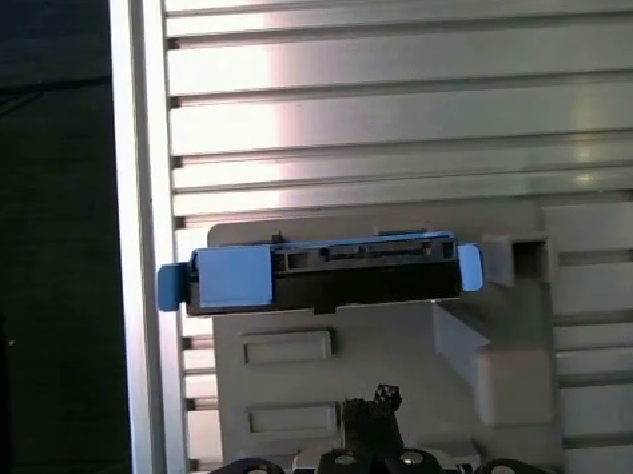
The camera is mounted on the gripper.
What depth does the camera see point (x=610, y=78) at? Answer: I'd estimate 33.5 cm.
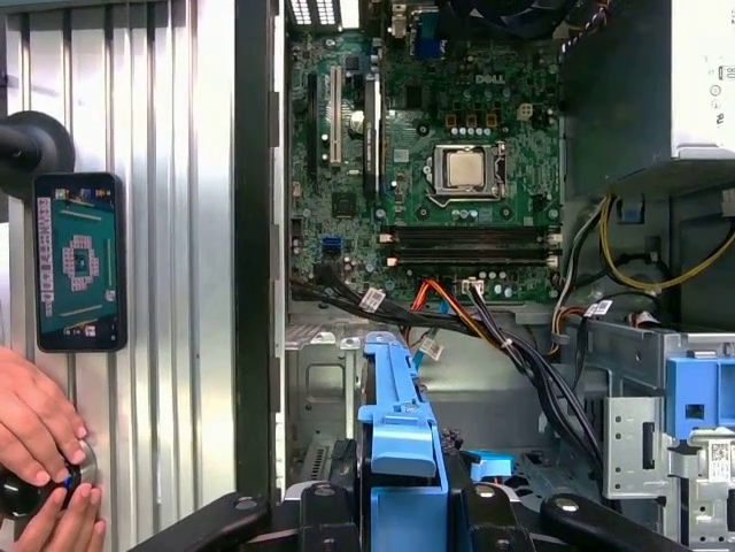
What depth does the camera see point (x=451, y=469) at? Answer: I'd estimate 12.7 cm.
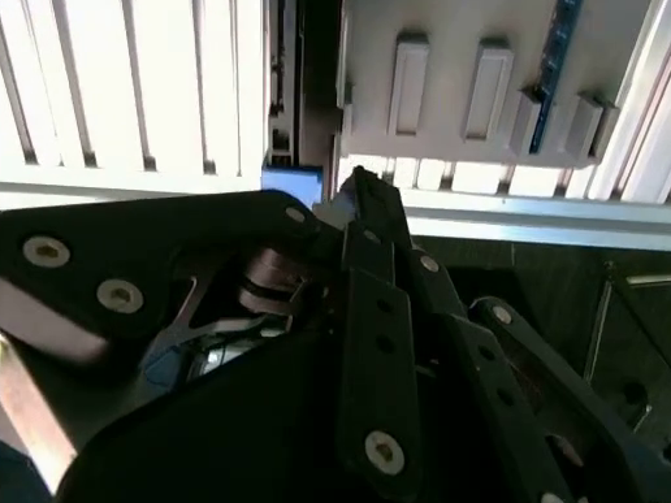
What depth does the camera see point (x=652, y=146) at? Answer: I'd estimate 32.8 cm.
